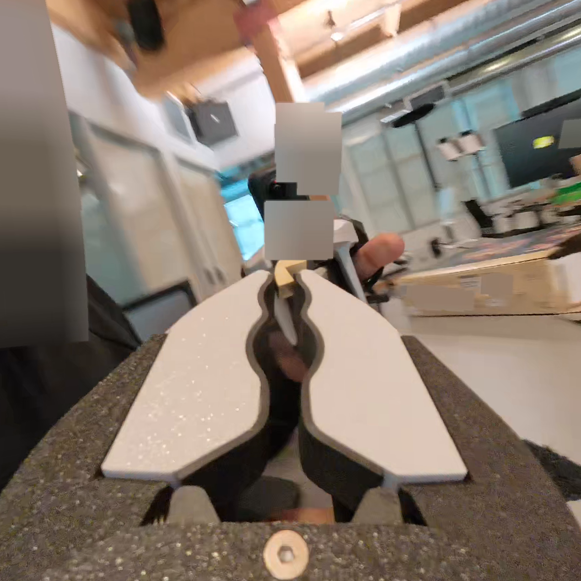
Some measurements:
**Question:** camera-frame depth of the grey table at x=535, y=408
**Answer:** roughly 30.0 centimetres

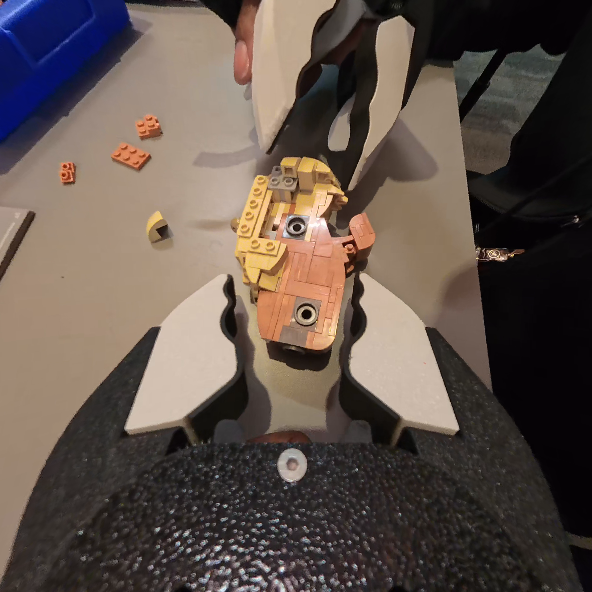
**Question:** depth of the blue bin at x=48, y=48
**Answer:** roughly 18.2 centimetres

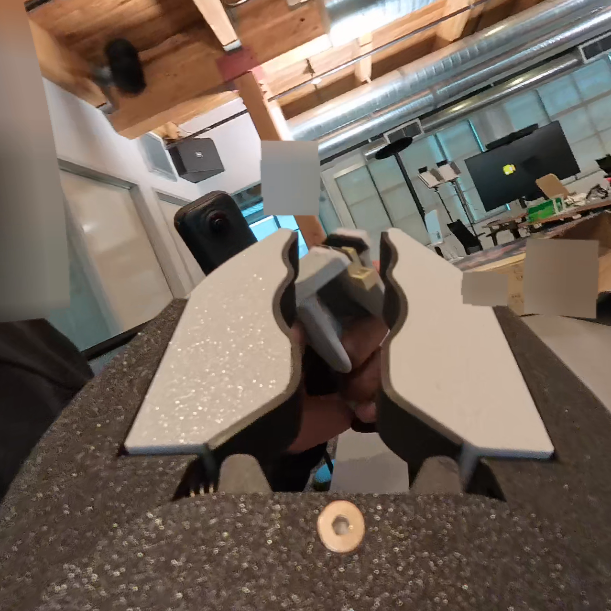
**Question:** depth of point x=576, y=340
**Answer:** roughly 36.9 centimetres

